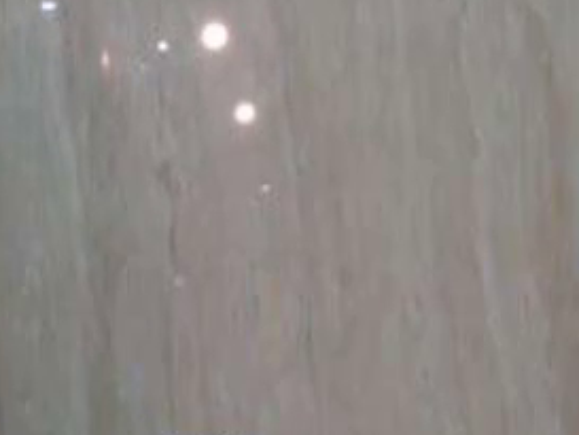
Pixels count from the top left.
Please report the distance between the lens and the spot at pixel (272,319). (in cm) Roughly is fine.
That's 49 centimetres.
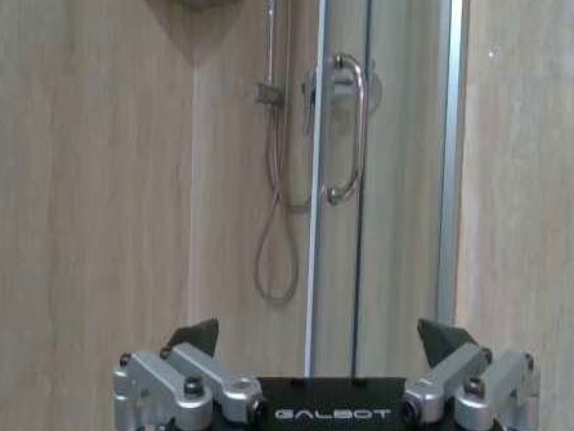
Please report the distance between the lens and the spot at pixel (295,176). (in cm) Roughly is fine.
That's 116 centimetres.
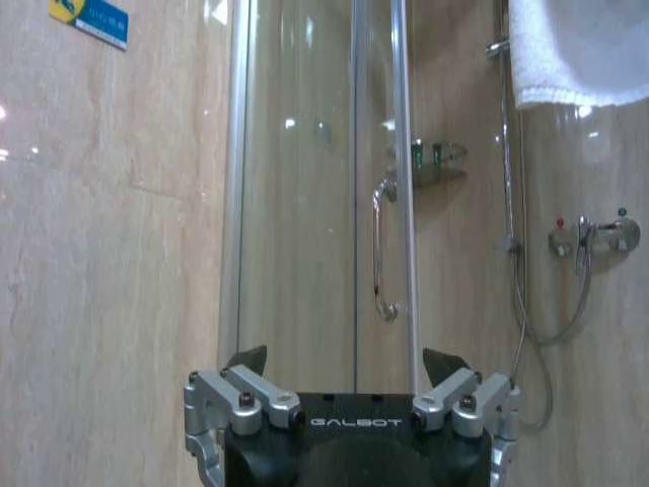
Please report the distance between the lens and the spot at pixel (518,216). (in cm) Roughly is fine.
That's 111 centimetres.
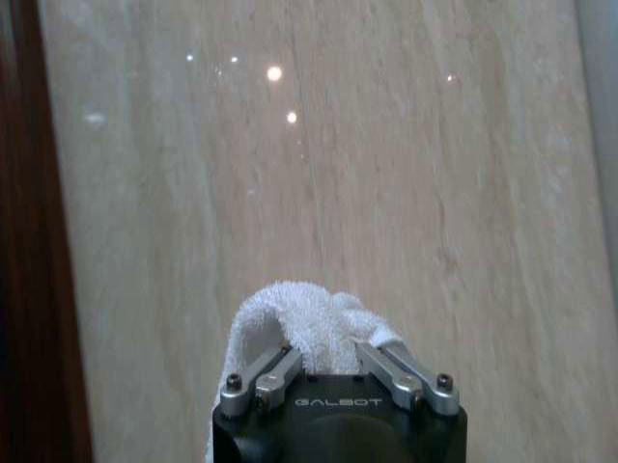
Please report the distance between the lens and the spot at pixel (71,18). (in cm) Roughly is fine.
That's 31 centimetres.
